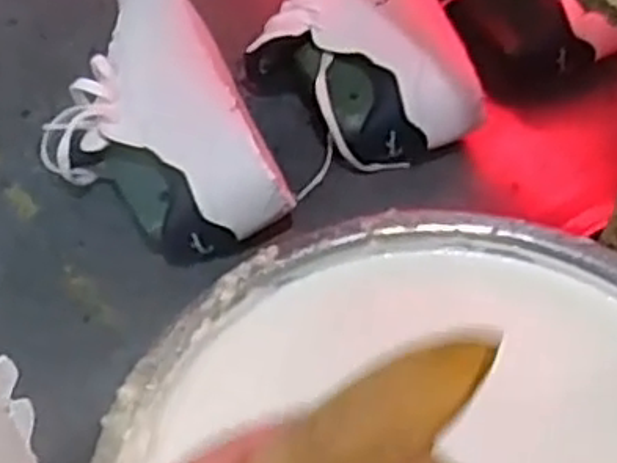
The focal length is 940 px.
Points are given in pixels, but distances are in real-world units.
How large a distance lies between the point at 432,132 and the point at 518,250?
0.175 metres

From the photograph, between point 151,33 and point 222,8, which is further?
point 222,8

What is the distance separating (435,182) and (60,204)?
278 millimetres

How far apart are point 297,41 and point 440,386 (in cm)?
54.8

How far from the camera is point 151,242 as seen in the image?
644mm

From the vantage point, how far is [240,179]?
608 mm

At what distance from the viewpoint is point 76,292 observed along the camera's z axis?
0.643 metres

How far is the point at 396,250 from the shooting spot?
0.513m

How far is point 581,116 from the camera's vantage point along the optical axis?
0.732 meters

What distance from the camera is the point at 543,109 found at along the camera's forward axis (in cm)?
74.1

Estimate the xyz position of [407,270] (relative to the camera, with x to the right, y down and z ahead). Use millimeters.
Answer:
(53, 21, 508)

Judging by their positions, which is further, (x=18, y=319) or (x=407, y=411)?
(x=18, y=319)

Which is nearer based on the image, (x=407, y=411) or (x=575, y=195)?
(x=407, y=411)

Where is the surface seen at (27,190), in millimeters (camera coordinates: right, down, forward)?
(-212, -31, 695)

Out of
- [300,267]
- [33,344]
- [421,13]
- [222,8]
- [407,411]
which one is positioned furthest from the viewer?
[222,8]

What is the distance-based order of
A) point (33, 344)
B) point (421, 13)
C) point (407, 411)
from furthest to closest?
point (421, 13) > point (33, 344) > point (407, 411)

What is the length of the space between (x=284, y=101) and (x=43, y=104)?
0.639ft

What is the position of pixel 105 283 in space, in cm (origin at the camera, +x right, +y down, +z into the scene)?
(-14.2, 3.6, 64.8)

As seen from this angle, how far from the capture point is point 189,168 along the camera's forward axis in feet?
2.004

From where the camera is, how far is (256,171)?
0.607 metres

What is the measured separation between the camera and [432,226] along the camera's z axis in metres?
0.518

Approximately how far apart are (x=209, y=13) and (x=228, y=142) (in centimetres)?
20.0
